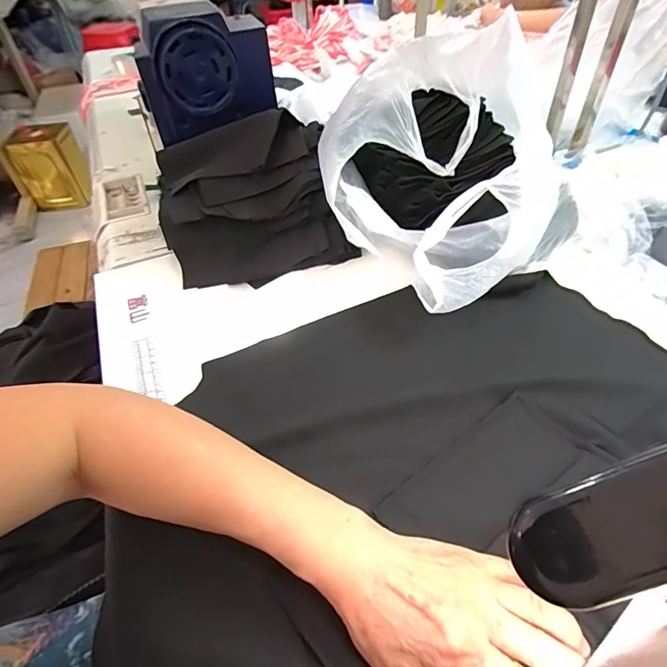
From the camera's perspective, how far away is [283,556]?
0.838ft

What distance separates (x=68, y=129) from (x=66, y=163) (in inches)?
6.89

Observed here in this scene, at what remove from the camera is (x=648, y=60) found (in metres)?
0.687

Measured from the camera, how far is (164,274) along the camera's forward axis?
559 mm

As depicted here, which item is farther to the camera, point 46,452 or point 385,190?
point 385,190

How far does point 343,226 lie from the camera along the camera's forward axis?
1.432 feet

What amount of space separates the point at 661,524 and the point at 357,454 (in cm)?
26.1

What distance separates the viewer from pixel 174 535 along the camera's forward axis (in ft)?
0.976

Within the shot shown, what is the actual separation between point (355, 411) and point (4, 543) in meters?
0.456

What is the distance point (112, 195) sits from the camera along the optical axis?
738 millimetres

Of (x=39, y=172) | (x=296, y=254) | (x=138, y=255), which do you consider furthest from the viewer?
(x=39, y=172)

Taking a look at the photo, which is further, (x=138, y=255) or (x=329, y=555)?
(x=138, y=255)

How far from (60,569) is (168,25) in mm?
651

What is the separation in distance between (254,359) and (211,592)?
207mm

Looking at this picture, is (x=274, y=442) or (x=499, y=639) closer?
(x=499, y=639)

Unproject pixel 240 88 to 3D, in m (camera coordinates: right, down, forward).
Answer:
(-0.127, -0.333, 0.620)

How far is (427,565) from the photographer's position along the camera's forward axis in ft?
0.806

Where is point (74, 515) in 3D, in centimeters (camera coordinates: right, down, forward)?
(-31.2, 22.0, 52.8)

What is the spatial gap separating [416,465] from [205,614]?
176 mm

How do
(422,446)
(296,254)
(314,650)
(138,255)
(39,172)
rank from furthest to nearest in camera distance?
(39,172)
(138,255)
(296,254)
(422,446)
(314,650)

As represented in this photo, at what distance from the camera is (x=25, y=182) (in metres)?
2.218

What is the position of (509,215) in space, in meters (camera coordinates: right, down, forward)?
(0.169, -0.112, 0.420)

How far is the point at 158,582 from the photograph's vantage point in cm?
28.5
